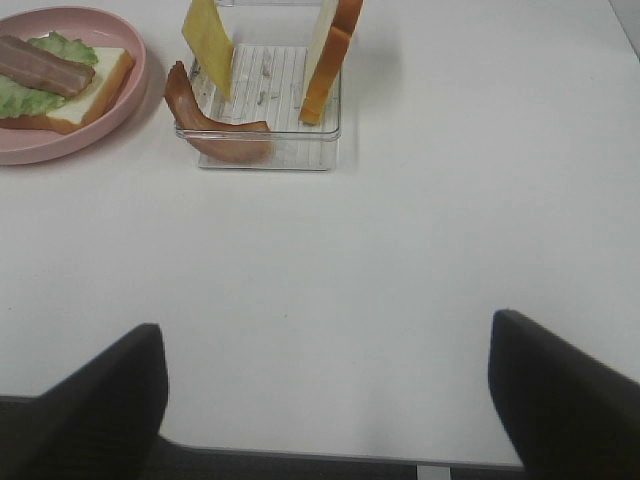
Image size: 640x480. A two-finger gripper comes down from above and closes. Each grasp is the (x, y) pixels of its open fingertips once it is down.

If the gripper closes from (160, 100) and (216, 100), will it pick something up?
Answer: Yes

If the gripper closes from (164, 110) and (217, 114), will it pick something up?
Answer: Yes

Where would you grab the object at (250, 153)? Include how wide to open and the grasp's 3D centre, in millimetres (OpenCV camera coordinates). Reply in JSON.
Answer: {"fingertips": [[227, 120], [262, 174]], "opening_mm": 71, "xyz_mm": [-64, -63, 419]}

